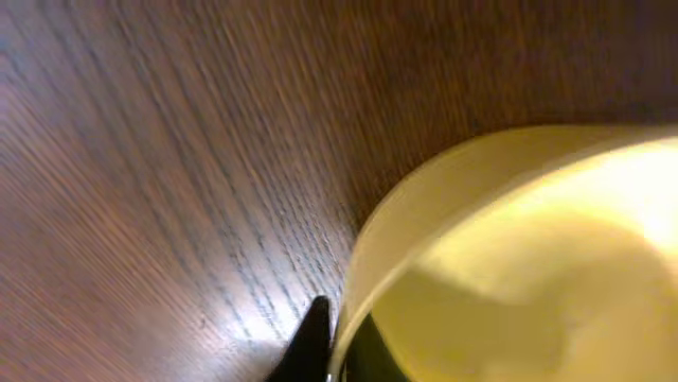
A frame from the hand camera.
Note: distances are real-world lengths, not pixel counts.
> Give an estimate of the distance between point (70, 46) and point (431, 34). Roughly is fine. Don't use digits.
eighty-six millimetres
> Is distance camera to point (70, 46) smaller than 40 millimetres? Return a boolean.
false
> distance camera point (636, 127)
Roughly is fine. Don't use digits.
eighty-nine millimetres
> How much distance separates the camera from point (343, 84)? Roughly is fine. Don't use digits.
eighty-five millimetres
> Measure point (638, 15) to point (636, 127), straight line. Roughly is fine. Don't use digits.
twenty-eight millimetres
